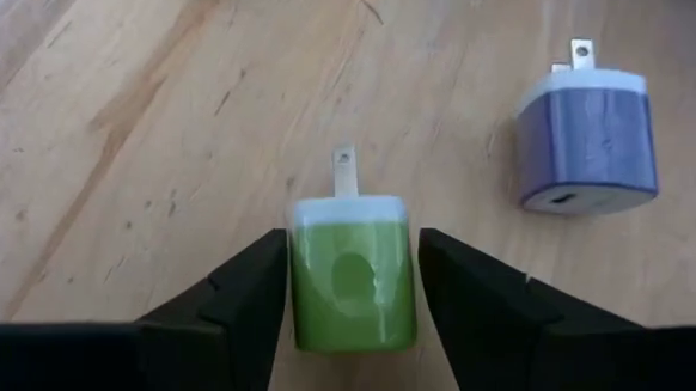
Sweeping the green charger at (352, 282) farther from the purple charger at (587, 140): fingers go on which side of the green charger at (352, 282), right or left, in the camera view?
Right.
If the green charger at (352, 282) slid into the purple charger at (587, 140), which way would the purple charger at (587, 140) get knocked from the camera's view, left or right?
Right.
